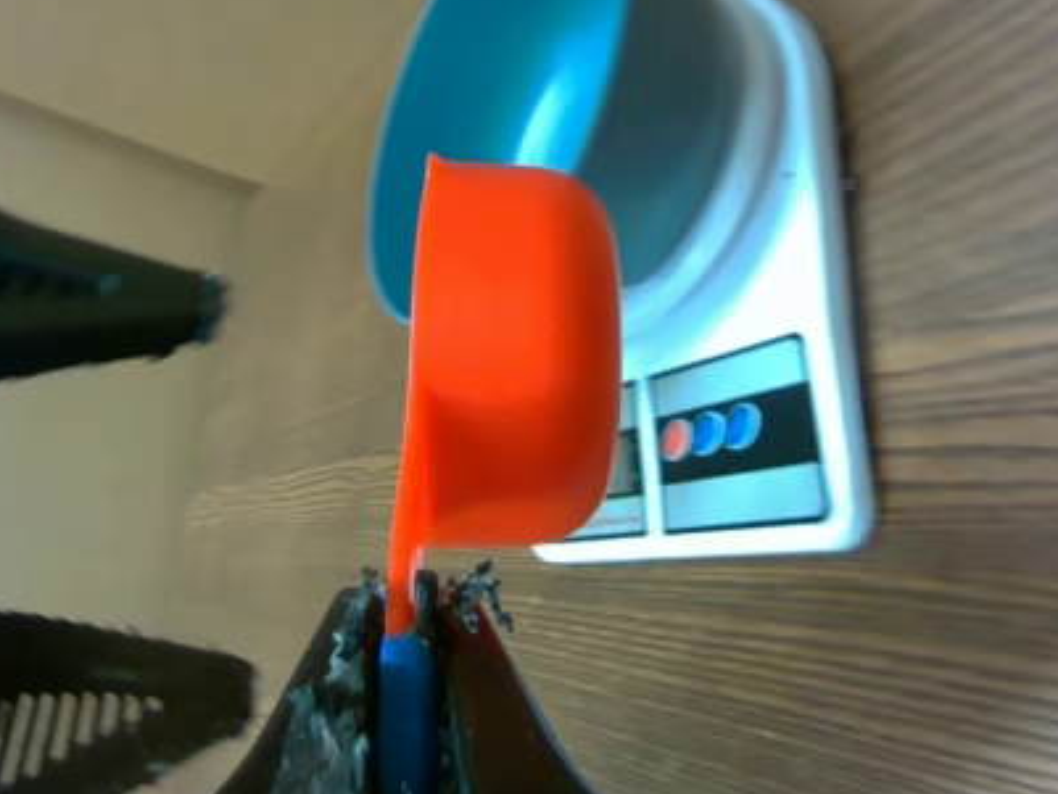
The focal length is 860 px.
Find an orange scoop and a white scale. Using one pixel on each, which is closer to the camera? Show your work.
Orange scoop: at (510, 420), depth ≈ 11.0 cm
White scale: at (740, 481), depth ≈ 26.7 cm
Comparison: 11.0 < 26.7
Closer: orange scoop
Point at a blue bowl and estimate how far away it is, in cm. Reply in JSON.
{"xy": [576, 38], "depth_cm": 35.3}
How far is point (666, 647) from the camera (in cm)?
29.8
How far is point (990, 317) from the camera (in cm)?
22.8
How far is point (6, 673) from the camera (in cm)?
18.3
